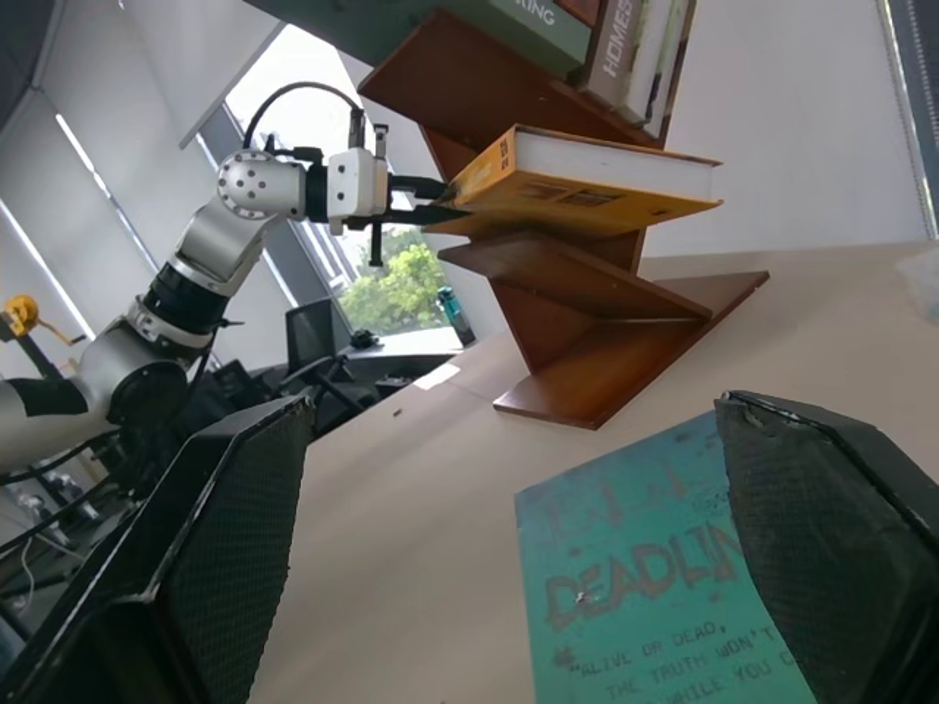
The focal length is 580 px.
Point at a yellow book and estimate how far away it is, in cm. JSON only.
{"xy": [546, 179], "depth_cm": 37.6}
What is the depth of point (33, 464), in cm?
44.7
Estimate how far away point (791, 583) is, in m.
0.078
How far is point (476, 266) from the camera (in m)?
0.586
